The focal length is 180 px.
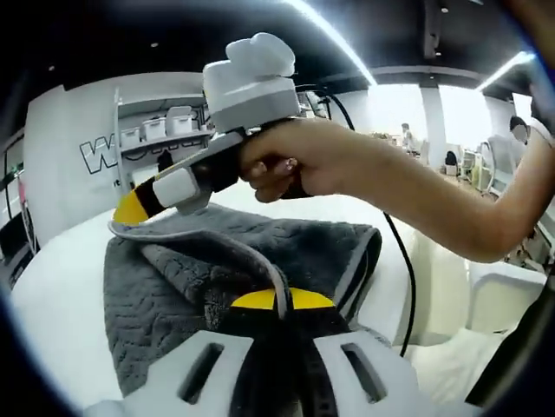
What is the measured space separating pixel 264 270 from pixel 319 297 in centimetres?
4.0

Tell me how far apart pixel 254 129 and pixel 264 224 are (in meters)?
0.123

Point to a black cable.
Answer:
(408, 261)

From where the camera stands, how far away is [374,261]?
15.0 cm

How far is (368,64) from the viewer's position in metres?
3.188

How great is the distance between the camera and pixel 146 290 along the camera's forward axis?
121mm

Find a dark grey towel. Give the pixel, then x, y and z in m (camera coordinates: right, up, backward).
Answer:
(165,278), at (-0.106, -0.064, -0.135)

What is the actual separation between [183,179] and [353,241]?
13.9cm

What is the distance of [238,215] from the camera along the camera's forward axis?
0.271m

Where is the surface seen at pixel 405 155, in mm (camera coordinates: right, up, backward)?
(96, 40, -114)

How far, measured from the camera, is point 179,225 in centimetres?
25.7

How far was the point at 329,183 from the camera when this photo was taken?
0.429ft

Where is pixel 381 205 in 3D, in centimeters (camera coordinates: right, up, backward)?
(7.9, 0.2, -13.0)

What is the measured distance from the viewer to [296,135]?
12.0cm

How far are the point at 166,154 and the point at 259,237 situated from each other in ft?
8.639

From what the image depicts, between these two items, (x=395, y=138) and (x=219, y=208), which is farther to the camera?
(x=395, y=138)

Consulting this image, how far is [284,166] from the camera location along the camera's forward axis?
0.436ft

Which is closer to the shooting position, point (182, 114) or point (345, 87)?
point (182, 114)

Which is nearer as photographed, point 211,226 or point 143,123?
point 211,226

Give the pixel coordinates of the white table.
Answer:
(61, 287)
